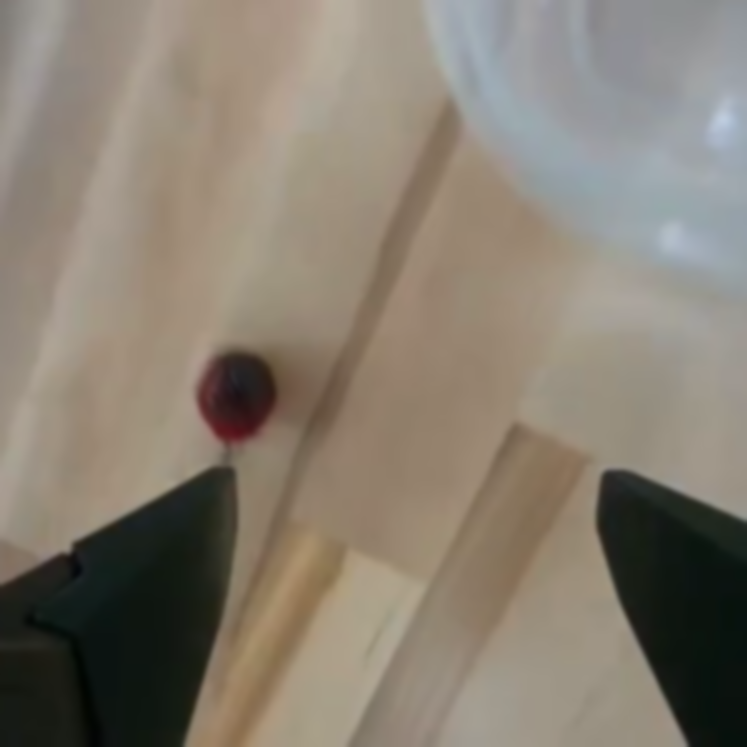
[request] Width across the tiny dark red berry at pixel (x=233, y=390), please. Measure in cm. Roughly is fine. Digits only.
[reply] 3
